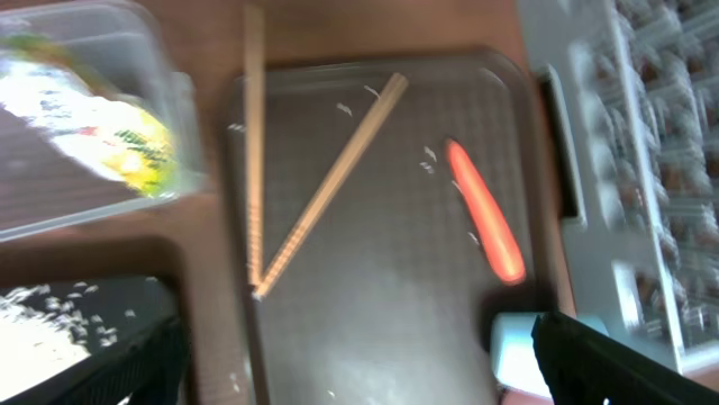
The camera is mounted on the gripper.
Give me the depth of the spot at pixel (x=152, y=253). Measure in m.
0.321 m
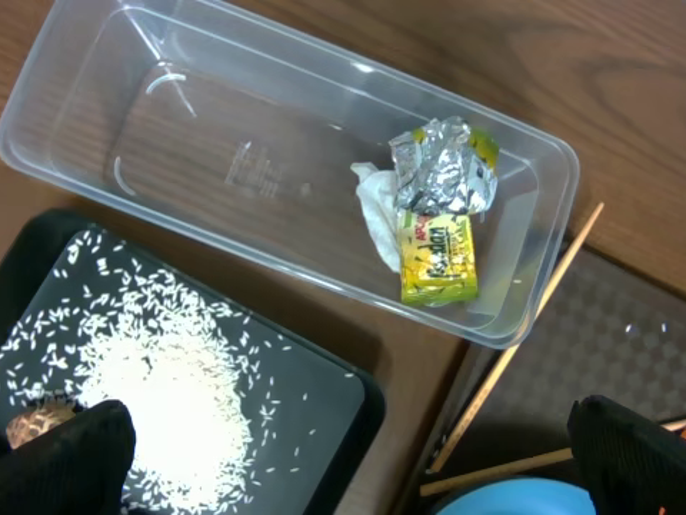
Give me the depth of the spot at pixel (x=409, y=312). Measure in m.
0.278 m
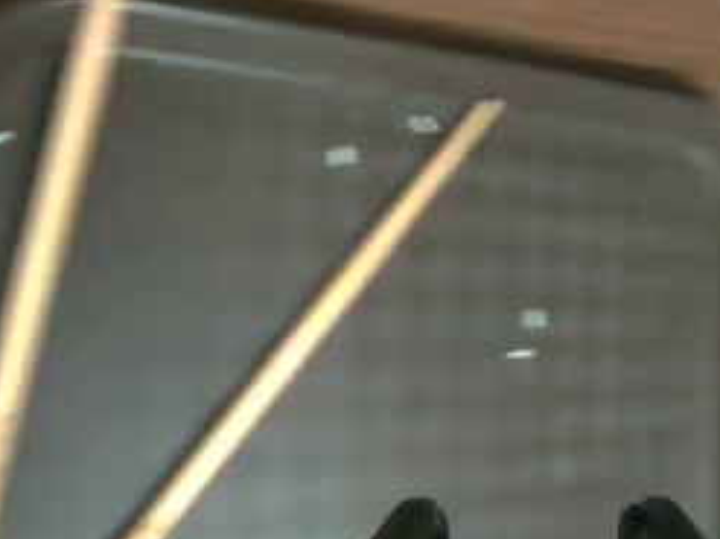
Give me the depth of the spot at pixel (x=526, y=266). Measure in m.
0.337 m
